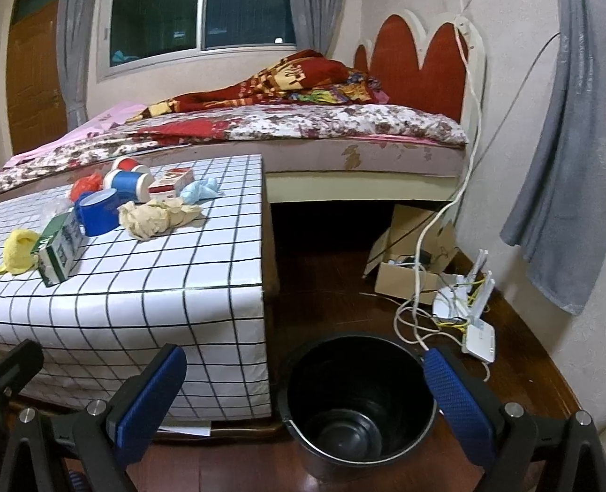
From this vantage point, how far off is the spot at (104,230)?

36.4 cm

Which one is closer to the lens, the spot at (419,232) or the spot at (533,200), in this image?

the spot at (533,200)

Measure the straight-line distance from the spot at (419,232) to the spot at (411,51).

87.9 cm

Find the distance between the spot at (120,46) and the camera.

155.7 cm

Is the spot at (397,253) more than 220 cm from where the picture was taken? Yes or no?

no

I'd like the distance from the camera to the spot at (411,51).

107.1 cm

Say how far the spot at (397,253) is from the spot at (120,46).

251.8 cm

